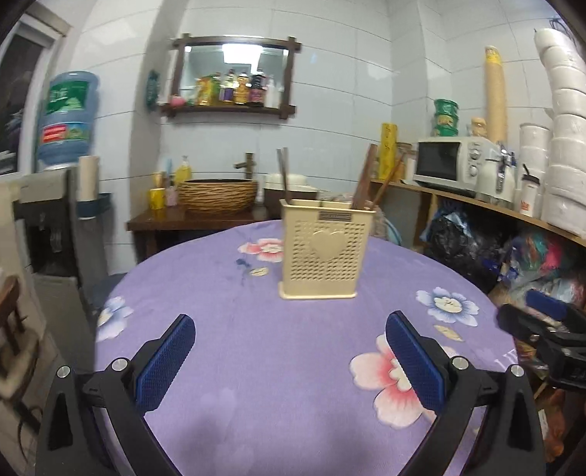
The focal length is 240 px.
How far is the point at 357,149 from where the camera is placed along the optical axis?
1416 mm

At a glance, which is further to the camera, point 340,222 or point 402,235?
point 402,235

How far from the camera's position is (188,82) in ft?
3.503

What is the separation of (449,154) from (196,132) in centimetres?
131.3

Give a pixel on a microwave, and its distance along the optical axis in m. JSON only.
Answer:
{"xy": [450, 166], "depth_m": 0.869}

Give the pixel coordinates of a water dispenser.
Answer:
[65,116]

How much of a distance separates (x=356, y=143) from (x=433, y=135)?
0.505m

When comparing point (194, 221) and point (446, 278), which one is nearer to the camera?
point (446, 278)

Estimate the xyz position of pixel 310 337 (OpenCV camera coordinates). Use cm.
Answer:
(2.4, 13.0, 28.9)

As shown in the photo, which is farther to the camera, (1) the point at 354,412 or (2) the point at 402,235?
(2) the point at 402,235

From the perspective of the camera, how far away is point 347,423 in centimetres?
16.5

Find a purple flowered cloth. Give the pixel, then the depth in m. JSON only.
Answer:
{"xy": [282, 374], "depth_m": 0.226}

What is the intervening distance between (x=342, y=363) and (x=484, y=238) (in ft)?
2.613

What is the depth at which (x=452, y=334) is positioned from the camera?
0.286 meters

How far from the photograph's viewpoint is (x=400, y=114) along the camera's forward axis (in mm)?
1302

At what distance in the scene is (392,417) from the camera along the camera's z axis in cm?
16.6

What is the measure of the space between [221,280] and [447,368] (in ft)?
1.321

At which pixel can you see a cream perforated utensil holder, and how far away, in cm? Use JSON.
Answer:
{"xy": [320, 250], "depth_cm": 35.7}

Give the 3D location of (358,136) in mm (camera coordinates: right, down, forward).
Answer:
(422, -660, 1392)

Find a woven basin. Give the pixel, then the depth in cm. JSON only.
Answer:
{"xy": [217, 194], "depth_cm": 89.6}

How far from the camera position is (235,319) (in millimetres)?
310

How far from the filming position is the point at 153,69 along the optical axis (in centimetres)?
78.7
